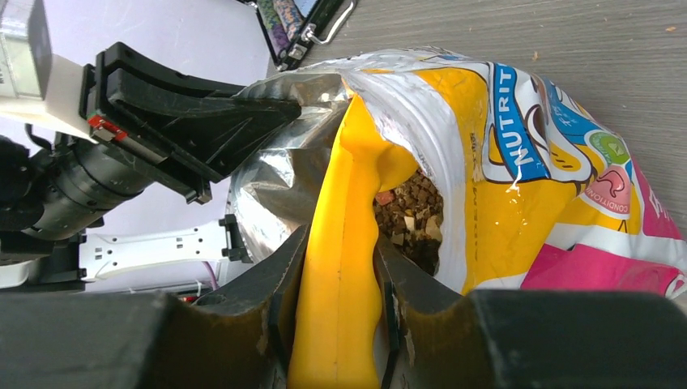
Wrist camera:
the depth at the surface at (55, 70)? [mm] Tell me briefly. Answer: The surface at (55, 70) is at a depth of 192 mm.
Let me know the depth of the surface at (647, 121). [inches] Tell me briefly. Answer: In camera coordinates, the surface at (647, 121) has a depth of 11.7 in.
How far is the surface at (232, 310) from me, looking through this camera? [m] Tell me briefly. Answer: Measured from the camera, the surface at (232, 310) is 0.063 m away.
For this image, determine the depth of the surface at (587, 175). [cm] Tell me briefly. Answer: The surface at (587, 175) is at a depth of 18.4 cm.
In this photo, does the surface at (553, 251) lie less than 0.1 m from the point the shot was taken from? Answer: No
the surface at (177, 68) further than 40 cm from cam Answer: Yes
